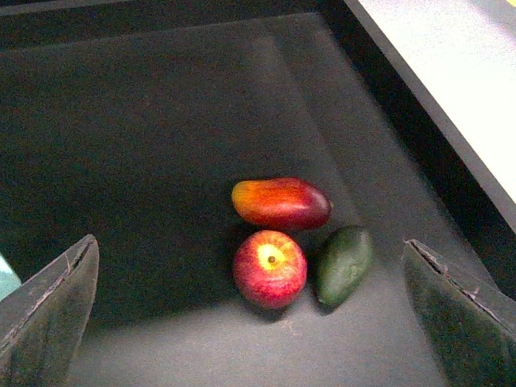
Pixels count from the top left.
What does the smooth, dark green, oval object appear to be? It appears to be a fruit resembling an avocado.
So how far away from us is the red apple at (270, 268) in this picture? 38.7 centimeters
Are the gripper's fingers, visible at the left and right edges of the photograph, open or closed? Open, with nothing held
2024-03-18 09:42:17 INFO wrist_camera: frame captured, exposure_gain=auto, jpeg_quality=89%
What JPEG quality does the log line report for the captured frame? The log line reports a JPEG quality of 89%.
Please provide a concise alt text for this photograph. Three fruit-like objects, one red-orange and oblong, one round and red, and one dark green and oval, lie on a dark surface between two gripper fingers.
